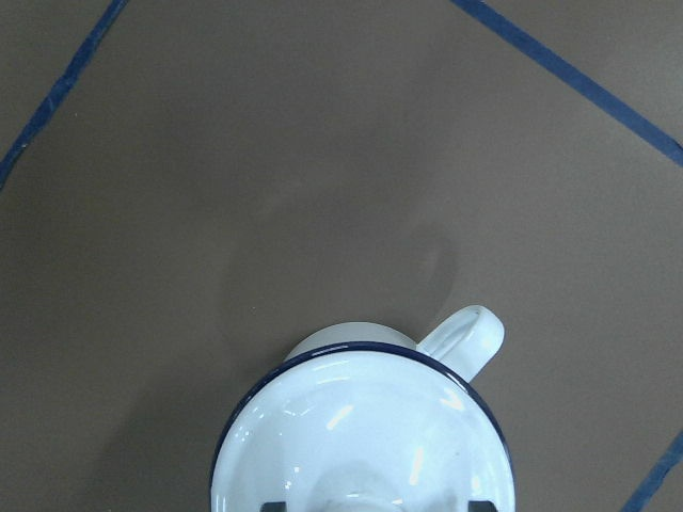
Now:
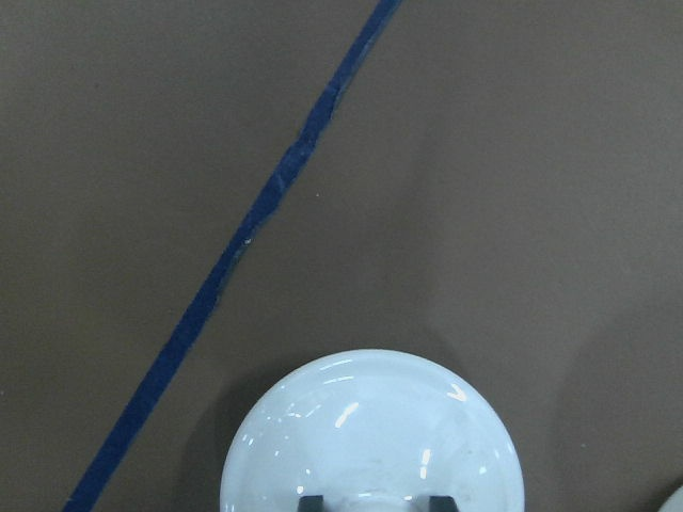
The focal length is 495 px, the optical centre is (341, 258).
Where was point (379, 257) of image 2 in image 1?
[116, 162]
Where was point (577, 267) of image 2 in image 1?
[259, 179]
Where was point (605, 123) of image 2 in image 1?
[288, 73]
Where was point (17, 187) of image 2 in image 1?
out of view
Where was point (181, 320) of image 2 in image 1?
out of view
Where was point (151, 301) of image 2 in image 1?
out of view
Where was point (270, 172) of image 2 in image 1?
[42, 95]
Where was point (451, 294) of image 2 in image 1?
[166, 193]
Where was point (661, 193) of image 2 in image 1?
[324, 128]
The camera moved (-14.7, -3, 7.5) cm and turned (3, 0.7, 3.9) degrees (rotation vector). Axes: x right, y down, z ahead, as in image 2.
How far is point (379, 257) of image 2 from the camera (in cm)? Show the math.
In image 1: (116, 162)
Lens distortion: small
Without the rotation = (116, 162) rotated by (-3, -0.7, -3.9) degrees = (105, 204)
Parallax in x = 105 − 379 = -274 px
Pixels from centre = 105 − 341 = -236 px
Depth = (focal length × move right − pixels from centre × move ahead) / parallax = (495 × (-14.7) − (-236) × 7.5) / (-274) = (-7276.5 − (-1770)) / (-274) = -5506.5 / (-274) = 20.1 cm
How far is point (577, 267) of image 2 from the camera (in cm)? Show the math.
In image 1: (259, 179)
Lens distortion: small
Without the rotation = (259, 179) rotated by (-3, -0.7, -3.9) degrees = (249, 211)
Parallax in x = 249 − 577 = -328 px
Pixels from centre = 249 − 341 = -92 px
Depth = (focal length × move right − pixels from centre × move ahead) / parallax = (495 × (-14.7) − (-92) × 7.5) / (-328) = (-7276.5 − (-690)) / (-328) = -6586.5 / (-328) = 20.1 cm
